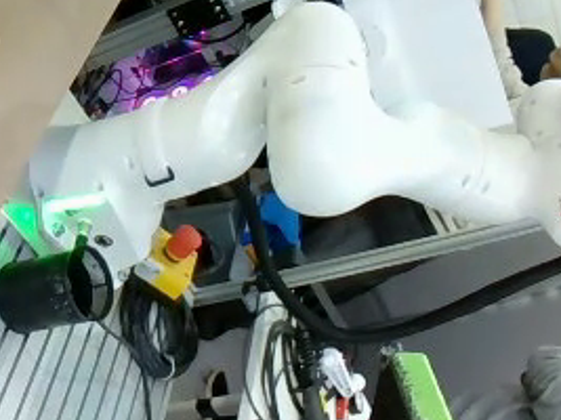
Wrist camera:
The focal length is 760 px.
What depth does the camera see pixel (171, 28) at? 189.4 cm
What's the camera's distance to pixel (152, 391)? 100.7 cm
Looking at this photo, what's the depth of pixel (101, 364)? 91.7 cm
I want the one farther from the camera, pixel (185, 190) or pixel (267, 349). pixel (267, 349)
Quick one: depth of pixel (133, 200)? 84.5 cm
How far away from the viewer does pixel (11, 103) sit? 63.1 cm
